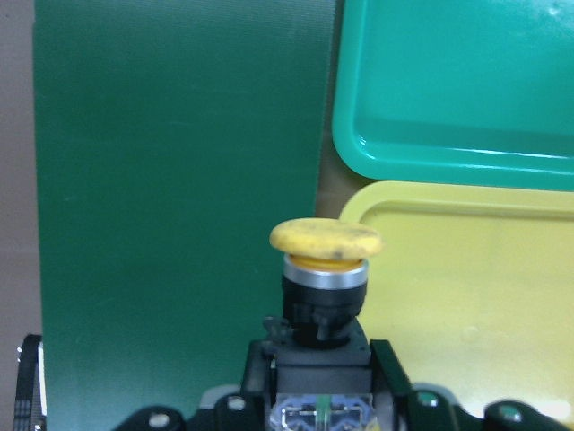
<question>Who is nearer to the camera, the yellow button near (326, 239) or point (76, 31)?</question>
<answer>the yellow button near (326, 239)</answer>
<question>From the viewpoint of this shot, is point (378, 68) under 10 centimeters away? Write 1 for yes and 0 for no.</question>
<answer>0</answer>
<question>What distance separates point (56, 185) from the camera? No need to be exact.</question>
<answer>22 centimeters</answer>
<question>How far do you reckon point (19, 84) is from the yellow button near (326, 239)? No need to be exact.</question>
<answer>25 centimeters</answer>
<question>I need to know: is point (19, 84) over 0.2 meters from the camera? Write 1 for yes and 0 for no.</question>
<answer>1</answer>
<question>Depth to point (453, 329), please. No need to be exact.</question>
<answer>35 centimeters</answer>
